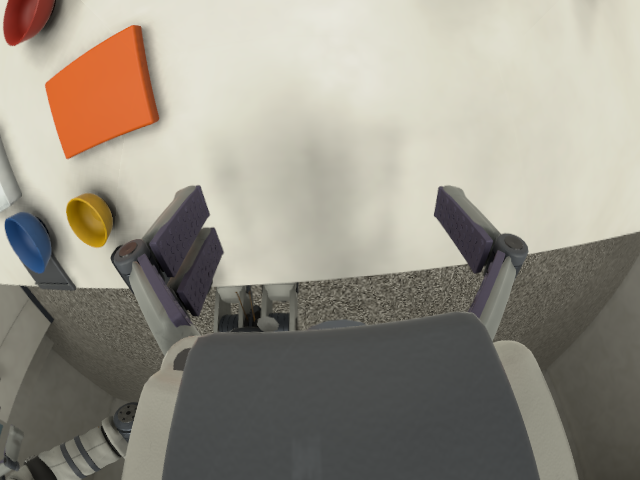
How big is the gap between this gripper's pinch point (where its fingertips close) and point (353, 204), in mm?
110

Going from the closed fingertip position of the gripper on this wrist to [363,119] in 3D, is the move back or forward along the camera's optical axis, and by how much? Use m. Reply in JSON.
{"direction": "forward", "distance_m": 0.058}

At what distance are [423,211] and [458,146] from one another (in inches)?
2.88

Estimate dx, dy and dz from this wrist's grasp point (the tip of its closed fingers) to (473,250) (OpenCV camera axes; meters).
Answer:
(0.063, 0.020, -0.035)

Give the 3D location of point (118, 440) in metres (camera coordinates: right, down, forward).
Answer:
(-0.408, 0.406, 0.301)

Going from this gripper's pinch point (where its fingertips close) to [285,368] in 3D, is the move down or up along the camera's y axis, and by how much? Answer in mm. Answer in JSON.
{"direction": "down", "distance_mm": 27}

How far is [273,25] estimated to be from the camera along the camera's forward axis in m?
0.14

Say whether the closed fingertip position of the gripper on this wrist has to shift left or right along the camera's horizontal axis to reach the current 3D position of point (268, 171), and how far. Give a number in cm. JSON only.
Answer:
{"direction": "left", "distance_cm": 4.6}

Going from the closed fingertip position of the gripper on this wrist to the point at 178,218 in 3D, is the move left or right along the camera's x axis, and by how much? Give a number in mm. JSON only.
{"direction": "left", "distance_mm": 61}

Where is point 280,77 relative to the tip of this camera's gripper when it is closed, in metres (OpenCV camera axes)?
(-0.032, -0.105, 0.035)

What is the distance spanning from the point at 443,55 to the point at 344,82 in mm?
85

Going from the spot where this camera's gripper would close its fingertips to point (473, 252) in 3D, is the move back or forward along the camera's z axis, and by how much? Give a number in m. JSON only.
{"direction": "back", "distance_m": 0.034}

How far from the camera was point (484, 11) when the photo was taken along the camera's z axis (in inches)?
4.86

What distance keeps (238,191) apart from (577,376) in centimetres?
641.4

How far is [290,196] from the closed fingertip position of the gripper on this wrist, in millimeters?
105

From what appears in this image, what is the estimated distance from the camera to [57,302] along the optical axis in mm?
1813

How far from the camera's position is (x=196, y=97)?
170 mm

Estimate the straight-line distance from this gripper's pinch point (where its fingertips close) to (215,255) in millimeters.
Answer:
63

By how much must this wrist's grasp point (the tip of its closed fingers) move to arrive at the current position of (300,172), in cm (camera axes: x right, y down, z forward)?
(-1.9, -4.1, 8.4)

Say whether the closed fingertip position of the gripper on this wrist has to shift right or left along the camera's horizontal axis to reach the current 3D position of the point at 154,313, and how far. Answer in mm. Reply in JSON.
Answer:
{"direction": "left", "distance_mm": 46}
